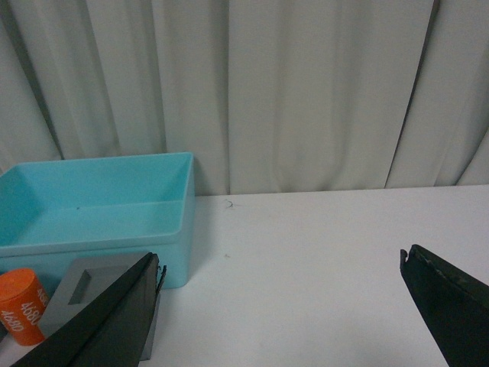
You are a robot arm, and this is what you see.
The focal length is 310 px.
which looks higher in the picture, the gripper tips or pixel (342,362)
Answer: the gripper tips
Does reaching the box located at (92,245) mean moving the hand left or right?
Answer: left
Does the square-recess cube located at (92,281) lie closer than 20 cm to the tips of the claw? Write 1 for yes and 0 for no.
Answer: 0
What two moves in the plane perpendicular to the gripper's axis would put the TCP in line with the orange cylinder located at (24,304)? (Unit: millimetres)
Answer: left: 246 mm, down: 202 mm
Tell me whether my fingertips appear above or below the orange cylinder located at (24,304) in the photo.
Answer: above
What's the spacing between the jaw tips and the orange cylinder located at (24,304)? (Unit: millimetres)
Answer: approximately 348 mm
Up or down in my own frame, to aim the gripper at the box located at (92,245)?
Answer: down
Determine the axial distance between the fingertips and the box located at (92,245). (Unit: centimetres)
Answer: approximately 19.8 cm
